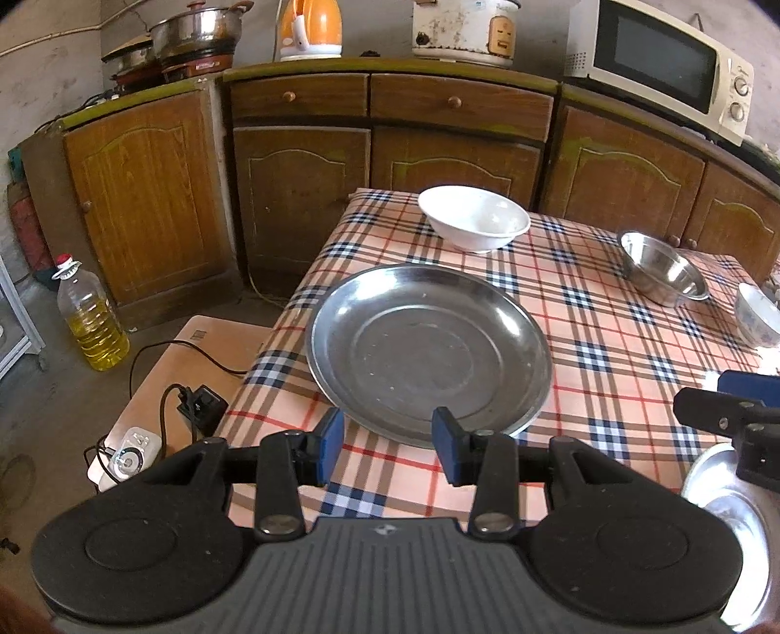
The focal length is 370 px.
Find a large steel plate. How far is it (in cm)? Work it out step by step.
Location: (429, 351)
Edges: (310, 317), (548, 396)
Size in pixels = √((548 - 310)² + (396 - 317)²) = 251 px
True size ≈ 20.8 cm
Distance from the camera = focal length · true size / size in pixels = 370 · 20.8 / 251 = 30.7 cm
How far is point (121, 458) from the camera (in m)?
0.320
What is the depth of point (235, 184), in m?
0.884
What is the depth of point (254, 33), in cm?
84.6
